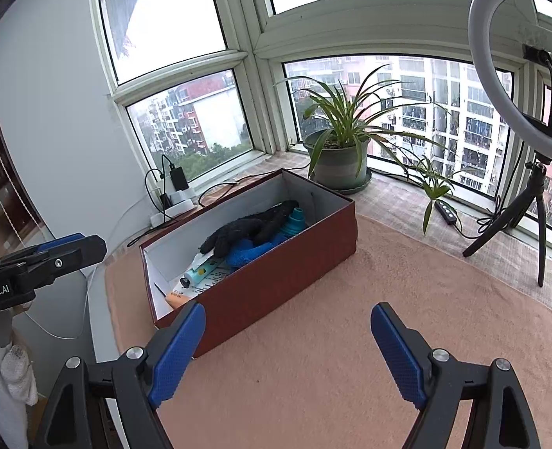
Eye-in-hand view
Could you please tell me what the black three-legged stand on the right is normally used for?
Holding up a light or camera

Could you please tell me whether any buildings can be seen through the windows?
Yes, there are.

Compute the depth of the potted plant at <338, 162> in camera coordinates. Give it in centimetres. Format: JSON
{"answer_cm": 48.3}

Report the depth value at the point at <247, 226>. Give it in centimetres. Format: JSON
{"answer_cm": 35.1}

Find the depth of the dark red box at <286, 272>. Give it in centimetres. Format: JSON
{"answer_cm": 31.3}

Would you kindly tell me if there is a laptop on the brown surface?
No, there isn't.

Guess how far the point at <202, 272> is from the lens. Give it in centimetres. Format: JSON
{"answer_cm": 34.4}

